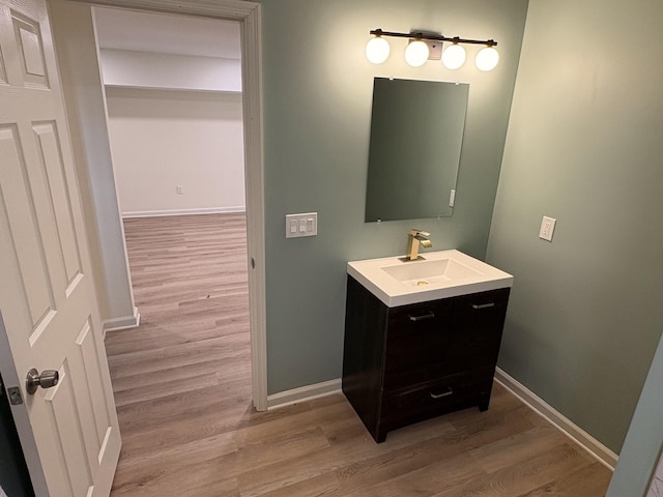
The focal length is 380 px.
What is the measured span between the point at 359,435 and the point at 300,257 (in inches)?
40.3

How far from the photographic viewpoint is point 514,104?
2.23 m

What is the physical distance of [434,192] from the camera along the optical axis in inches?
88.4

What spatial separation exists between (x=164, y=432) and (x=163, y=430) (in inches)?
0.7

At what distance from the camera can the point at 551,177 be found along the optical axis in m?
2.06

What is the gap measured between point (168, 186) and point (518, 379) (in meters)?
5.93

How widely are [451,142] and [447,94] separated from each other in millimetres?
259

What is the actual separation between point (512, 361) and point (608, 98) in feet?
5.18

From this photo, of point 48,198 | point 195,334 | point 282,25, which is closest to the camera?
point 48,198

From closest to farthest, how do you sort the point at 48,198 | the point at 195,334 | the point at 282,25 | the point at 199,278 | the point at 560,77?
the point at 48,198
the point at 282,25
the point at 560,77
the point at 195,334
the point at 199,278

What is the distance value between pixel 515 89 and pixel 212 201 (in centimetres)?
561

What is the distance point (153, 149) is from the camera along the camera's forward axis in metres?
6.21

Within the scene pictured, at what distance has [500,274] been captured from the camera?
2.03 m

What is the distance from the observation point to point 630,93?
5.50ft

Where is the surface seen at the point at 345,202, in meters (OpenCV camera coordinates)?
(0.08, -0.25, 2.05)

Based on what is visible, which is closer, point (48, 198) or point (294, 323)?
point (48, 198)

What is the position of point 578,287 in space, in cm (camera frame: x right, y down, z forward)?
(129, 20, 199)

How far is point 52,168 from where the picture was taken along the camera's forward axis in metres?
1.28

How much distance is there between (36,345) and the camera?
3.61 feet

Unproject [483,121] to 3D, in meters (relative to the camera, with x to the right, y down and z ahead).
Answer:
(0.88, -0.74, 2.22)

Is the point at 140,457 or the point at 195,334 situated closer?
the point at 140,457

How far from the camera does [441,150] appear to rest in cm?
218
